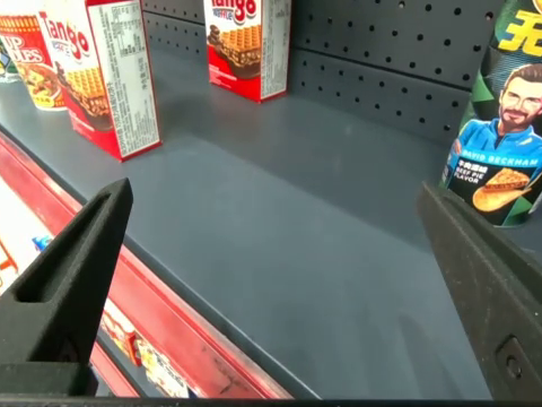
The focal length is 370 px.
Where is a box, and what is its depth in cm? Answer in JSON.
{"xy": [247, 23], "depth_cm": 32.7}
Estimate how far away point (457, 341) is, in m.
0.167
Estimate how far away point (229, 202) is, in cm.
24.2
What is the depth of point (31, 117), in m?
0.342
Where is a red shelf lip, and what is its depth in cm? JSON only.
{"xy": [223, 374], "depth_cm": 17.0}
